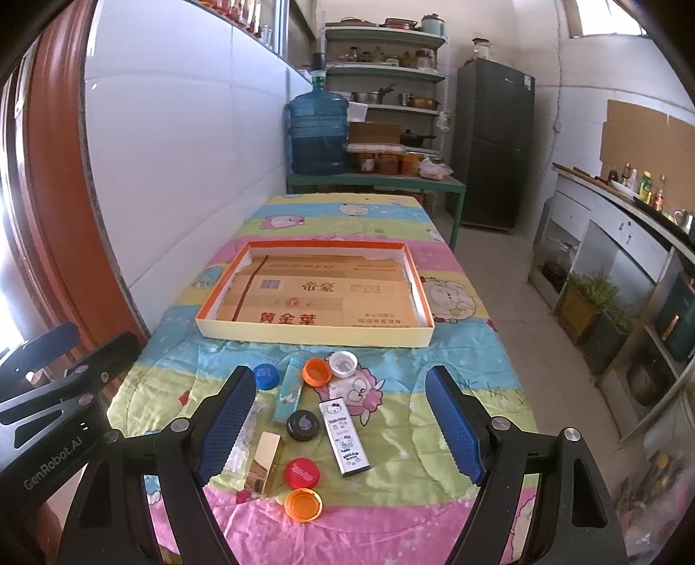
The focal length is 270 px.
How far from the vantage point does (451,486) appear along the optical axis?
180 mm

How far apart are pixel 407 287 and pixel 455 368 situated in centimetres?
16.0

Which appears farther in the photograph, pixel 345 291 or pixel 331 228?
pixel 331 228

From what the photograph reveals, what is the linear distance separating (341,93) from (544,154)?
5.921 ft

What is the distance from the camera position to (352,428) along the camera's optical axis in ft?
0.738

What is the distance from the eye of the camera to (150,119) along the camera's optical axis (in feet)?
0.833

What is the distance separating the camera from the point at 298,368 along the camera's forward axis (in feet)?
0.924

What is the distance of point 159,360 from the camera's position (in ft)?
0.939

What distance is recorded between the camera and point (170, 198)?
0.360 m

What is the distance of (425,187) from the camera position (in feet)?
3.508

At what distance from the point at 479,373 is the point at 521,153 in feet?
7.344

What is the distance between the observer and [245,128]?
60.4cm

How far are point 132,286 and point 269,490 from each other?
1.037ft

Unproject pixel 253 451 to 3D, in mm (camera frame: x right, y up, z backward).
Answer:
(-84, -144, -210)

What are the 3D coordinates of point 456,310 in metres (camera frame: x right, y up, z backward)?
(0.170, -0.019, -0.378)

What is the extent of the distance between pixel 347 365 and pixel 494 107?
2192 millimetres

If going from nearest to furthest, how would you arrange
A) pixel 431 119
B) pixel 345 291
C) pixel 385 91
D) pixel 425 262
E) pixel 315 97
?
pixel 345 291
pixel 425 262
pixel 315 97
pixel 385 91
pixel 431 119

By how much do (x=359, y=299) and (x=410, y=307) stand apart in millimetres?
75

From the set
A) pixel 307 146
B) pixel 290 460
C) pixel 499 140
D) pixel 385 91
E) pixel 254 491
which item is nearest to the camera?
pixel 254 491

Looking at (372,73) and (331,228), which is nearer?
(331,228)

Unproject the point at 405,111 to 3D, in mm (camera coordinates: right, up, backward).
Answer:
(511, 1518, -1763)

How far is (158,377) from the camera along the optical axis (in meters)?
0.265
